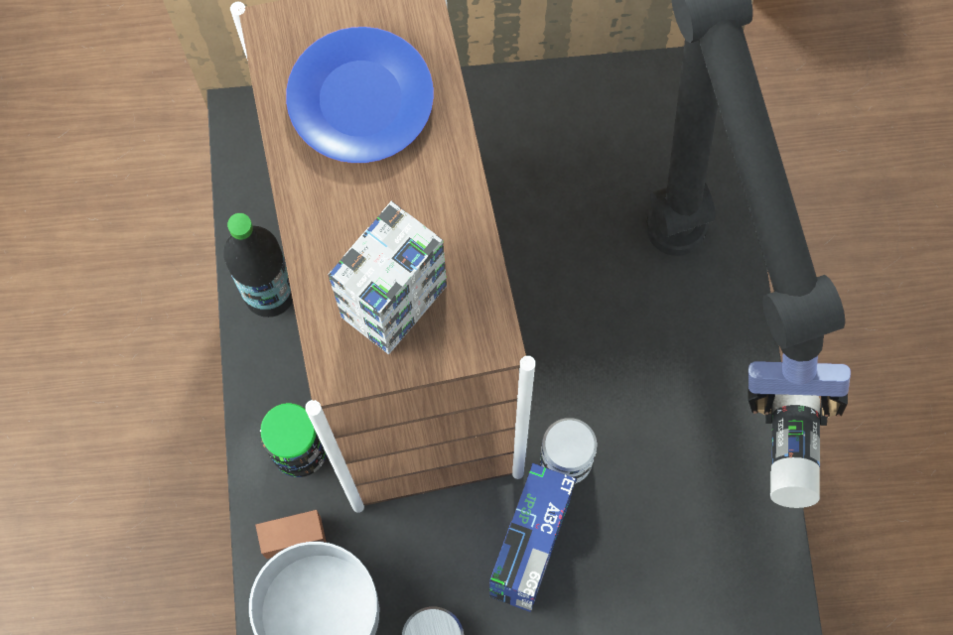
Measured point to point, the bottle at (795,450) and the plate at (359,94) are 0.71 meters apart.
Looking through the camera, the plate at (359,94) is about 1.83 meters away.
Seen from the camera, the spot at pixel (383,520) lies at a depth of 2.33 meters.
